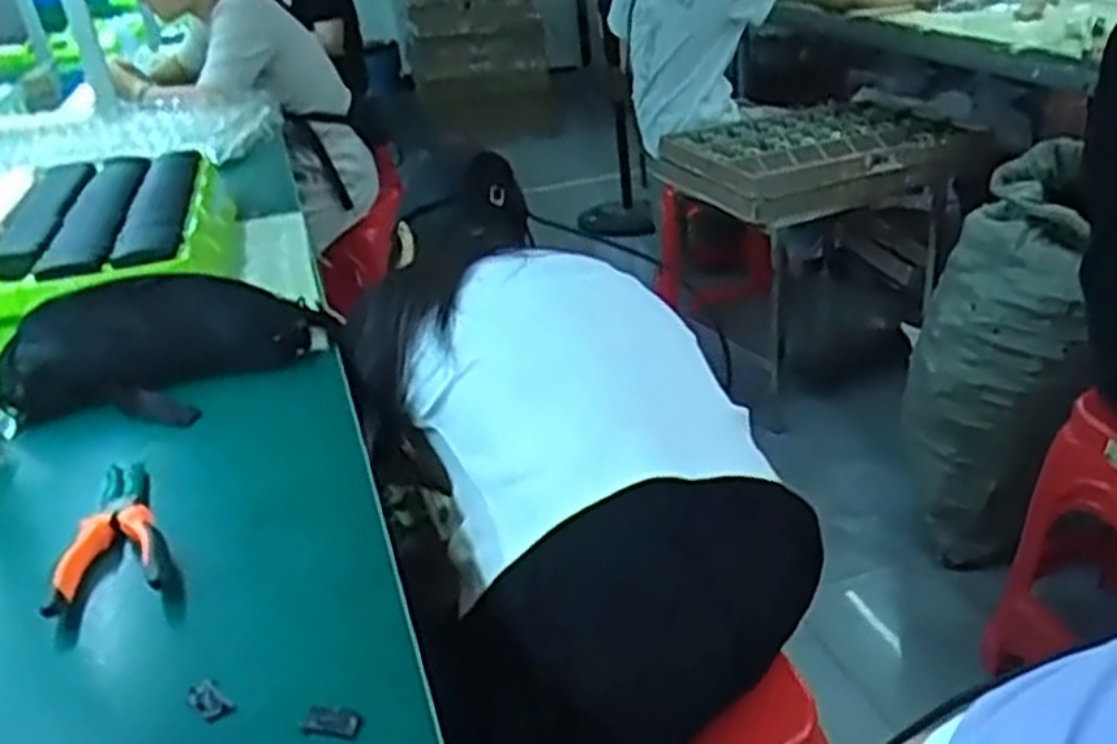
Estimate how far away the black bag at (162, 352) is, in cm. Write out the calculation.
Edge pixels: (4, 347), (326, 347)
Real size ≈ 31.3 cm
Apparent size = 326 - 4 = 322 px
Focal length ≈ 960 px
Distance = focal length * real size / apparent size = 960 * 31.3 / 322 = 93.3 cm
